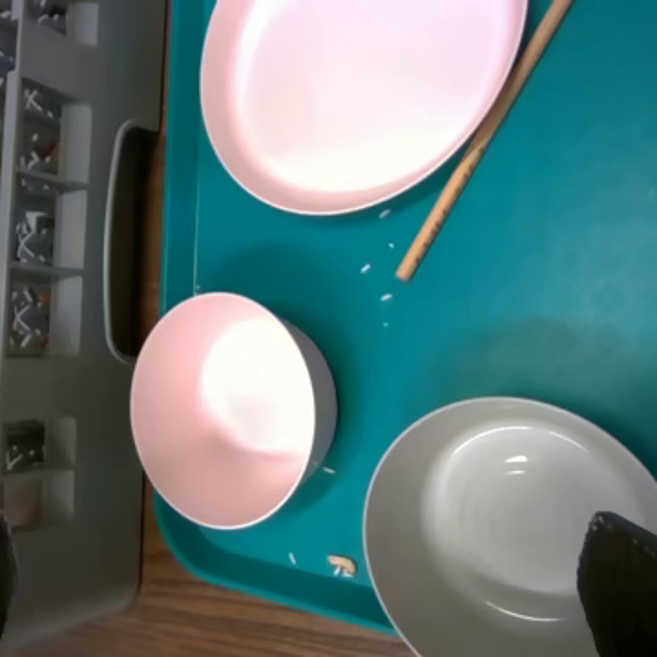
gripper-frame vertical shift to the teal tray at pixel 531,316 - Down: 3.7 cm
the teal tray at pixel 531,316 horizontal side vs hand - Right
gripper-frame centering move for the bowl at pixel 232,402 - Left: 3.8 cm and down: 11.6 cm
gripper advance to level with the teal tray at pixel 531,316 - 17.6 cm
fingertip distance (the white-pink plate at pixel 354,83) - 28.2 cm
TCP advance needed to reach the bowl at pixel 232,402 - 22.9 cm
